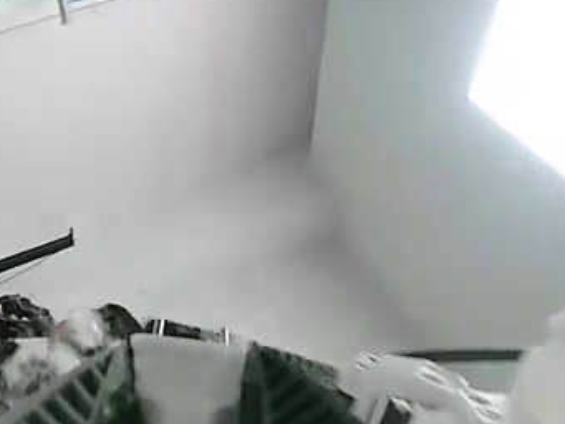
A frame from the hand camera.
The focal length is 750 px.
* **lens-to-spot at column 211, row 75 distance:** 2.9 m.
